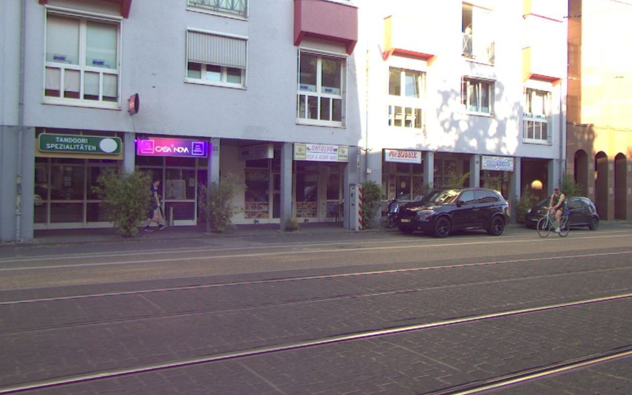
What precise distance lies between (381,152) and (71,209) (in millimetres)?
11789

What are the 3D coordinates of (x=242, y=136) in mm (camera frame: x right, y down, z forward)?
(-2528, -2003, 18050)

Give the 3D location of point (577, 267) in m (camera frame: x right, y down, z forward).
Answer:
(4.75, 1.22, 10.10)

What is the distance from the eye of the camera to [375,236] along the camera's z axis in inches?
704

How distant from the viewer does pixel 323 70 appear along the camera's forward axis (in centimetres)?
2263

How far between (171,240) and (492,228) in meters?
12.1

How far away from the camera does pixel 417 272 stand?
29.7 ft

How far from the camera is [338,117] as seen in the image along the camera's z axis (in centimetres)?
2027

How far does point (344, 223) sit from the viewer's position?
20.3 m

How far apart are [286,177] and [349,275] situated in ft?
35.0

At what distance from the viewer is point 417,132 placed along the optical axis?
881 inches

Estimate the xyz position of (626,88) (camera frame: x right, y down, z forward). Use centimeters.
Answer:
(1872, -636, 3333)

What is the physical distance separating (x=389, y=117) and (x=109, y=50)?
36.6 ft

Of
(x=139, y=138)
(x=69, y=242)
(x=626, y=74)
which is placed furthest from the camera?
(x=626, y=74)

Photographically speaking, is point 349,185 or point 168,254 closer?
point 168,254

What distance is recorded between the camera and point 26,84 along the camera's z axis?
14178mm

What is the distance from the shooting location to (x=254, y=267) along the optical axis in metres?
9.78

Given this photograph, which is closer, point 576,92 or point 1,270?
point 1,270

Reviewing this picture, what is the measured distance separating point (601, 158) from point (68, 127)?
27.0 m

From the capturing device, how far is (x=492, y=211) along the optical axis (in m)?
21.1

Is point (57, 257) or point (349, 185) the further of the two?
point (349, 185)

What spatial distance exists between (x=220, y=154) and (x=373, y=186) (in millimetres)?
6074

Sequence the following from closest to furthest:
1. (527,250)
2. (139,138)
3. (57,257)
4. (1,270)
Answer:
(1,270), (57,257), (527,250), (139,138)
